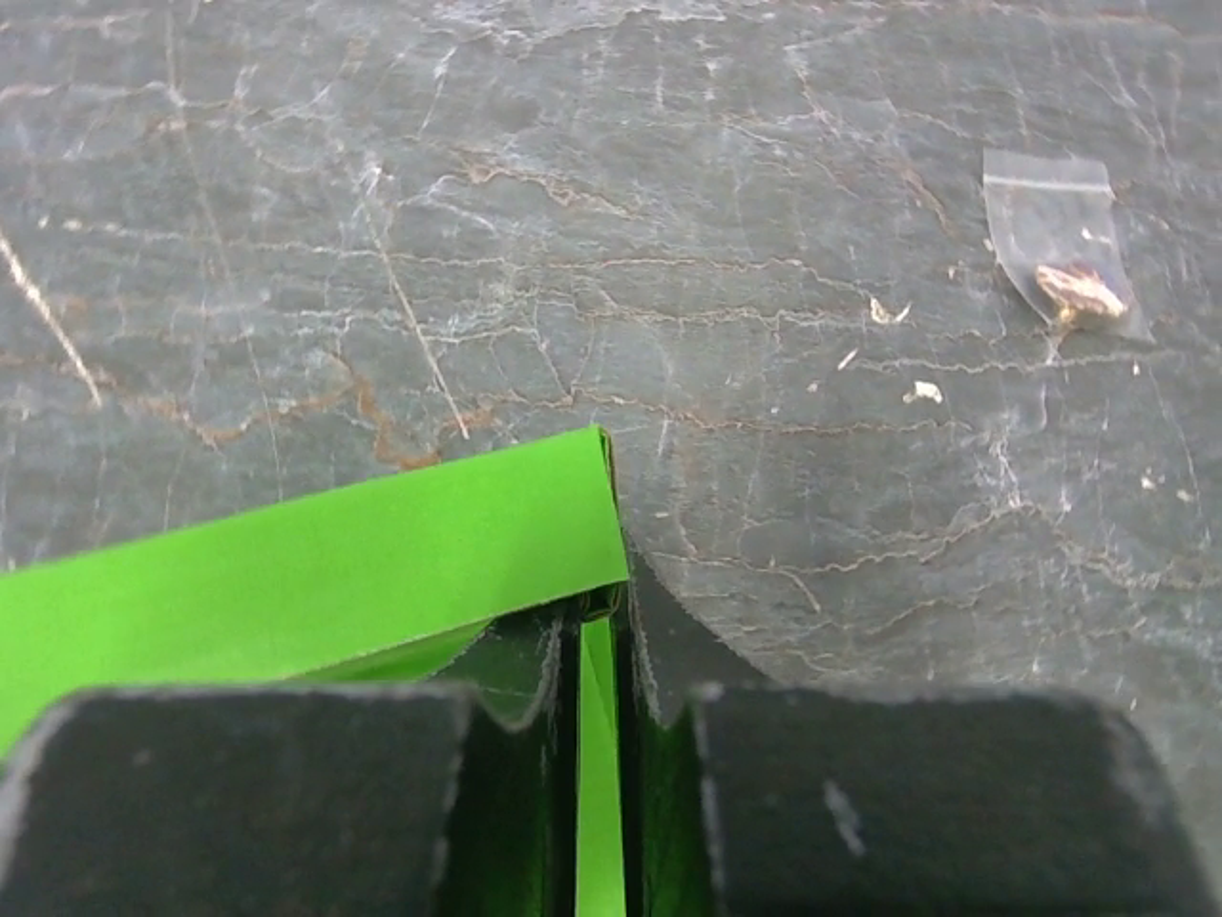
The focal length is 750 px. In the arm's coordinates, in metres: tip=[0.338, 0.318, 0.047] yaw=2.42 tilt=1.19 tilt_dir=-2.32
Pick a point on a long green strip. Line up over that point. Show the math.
Long green strip: at (298, 587)
Where the gripper would land: (596, 551)
Offset right in the image: about -0.042 m
Offset up in the image: about -0.014 m
Image right, in the arm's axes = (cos(yaw), sin(yaw)) = (cos(2.42), sin(2.42)) = (-0.751, 0.661)
Image up, in the arm's axes = (-sin(yaw), cos(yaw)) = (-0.661, -0.751)
Move = offset right * image right + offset up * image up = -0.042 * (-0.751, 0.661) + (-0.014) * (-0.661, -0.751) = (0.041, -0.017) m
New position = tip + move = (0.338, 0.318) + (0.041, -0.017) = (0.379, 0.301) m
Length of the move = sqrt(0.041^2 + (-0.017)^2) = 0.044 m
Lined up before moving (within 0.02 m)? 0.044 >= 0.02, so no
